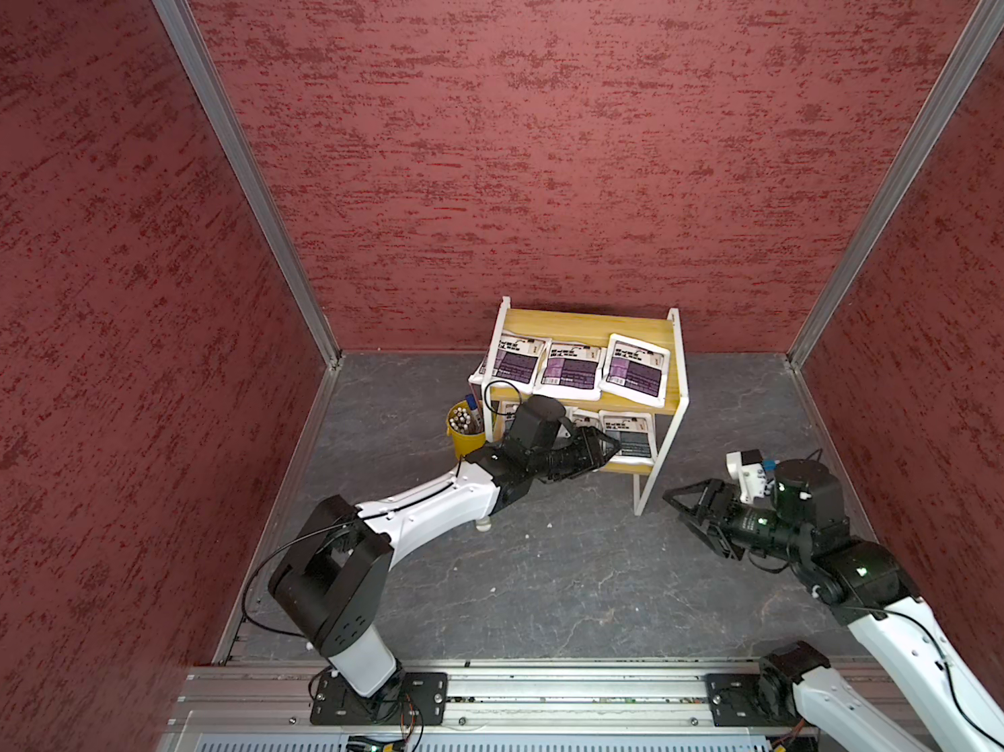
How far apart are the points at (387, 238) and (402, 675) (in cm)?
80.8
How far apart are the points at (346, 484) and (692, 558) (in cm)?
69.5
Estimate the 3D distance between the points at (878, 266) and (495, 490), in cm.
91.4
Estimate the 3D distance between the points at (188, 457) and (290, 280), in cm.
46.1
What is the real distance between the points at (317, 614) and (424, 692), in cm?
39.7
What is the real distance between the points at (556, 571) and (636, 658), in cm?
19.2
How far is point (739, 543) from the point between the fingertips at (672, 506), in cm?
11.2
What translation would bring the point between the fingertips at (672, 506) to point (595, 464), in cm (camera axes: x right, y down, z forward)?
-11.4, -6.2, 1.0
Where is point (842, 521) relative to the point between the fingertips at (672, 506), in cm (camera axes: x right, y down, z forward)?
14.1, -2.3, -18.0
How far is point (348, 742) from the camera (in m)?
0.726
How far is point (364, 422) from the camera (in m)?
1.100
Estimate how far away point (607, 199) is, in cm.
94.8
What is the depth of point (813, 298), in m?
1.140
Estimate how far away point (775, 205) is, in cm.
96.3
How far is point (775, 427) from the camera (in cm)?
110.0
